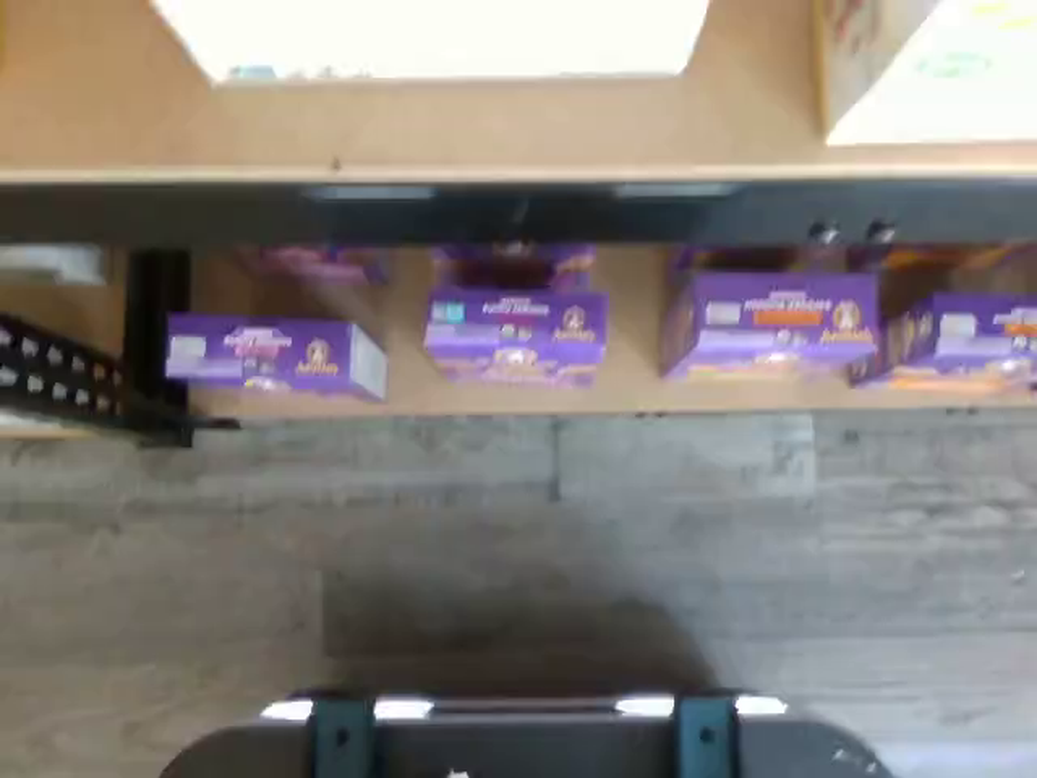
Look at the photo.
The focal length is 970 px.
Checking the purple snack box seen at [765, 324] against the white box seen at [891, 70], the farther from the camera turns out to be the purple snack box.
